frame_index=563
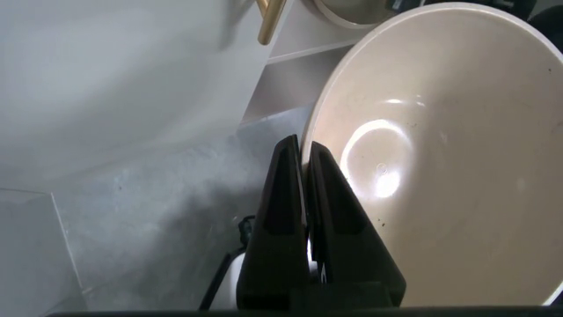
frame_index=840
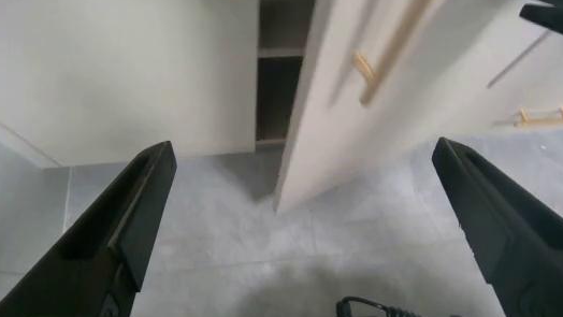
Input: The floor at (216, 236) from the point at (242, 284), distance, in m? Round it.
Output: 0.13m
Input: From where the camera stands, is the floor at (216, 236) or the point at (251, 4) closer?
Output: The point at (251, 4)
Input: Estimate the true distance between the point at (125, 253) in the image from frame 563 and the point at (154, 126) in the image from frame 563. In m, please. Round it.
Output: 0.47m
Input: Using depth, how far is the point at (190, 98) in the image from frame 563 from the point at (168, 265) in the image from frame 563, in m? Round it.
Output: 0.55m
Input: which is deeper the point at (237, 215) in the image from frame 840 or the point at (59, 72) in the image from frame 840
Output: The point at (237, 215) in the image from frame 840
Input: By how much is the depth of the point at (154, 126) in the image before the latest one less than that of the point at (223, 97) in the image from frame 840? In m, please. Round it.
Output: 0.17m
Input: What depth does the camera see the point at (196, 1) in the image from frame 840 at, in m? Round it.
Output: 0.38m
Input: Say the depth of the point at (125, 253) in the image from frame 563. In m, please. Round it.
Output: 0.71m
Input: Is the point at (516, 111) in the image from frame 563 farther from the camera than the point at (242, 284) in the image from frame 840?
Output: No
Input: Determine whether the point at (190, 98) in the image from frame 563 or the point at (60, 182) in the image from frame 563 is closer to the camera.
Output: The point at (190, 98) in the image from frame 563
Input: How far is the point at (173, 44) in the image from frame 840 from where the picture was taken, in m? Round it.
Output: 0.44m
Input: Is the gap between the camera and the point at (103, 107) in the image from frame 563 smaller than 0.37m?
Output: Yes
